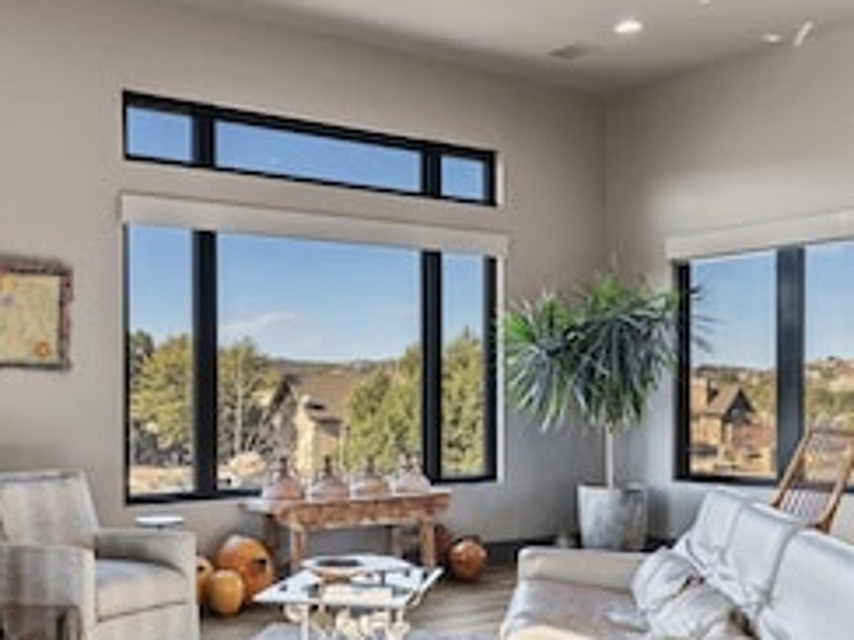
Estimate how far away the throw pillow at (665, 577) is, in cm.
400.0
